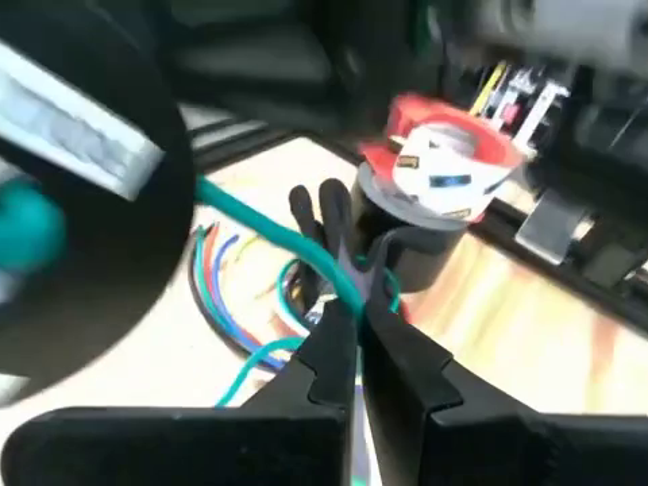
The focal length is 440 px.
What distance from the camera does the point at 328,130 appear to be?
9.5 centimetres

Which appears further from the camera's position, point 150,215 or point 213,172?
point 213,172

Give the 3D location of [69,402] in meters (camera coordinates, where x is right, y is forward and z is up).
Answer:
(-0.143, 0.237, -0.090)

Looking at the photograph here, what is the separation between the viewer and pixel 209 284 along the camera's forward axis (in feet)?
1.05

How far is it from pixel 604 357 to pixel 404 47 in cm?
41.5

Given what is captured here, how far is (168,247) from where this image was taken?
0.07 metres

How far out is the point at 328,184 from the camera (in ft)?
1.16

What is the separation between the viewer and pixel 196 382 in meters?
0.27

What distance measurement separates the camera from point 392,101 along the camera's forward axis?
8.6 cm

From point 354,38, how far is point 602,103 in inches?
1.81

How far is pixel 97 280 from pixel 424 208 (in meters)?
0.31

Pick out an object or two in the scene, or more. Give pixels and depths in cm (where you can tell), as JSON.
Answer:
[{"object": "red-and-white roll", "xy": [443, 162], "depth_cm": 32.6}, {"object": "cord", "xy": [277, 235]}]

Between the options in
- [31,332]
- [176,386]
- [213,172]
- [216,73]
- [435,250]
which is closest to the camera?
[31,332]

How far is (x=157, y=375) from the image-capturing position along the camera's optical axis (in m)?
0.26

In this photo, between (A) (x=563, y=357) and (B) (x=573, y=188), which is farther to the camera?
(A) (x=563, y=357)

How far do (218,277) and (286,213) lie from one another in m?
0.12

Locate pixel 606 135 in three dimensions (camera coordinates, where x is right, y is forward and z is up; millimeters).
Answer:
(50, 80, 19)

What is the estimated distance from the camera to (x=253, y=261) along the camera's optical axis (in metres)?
0.36
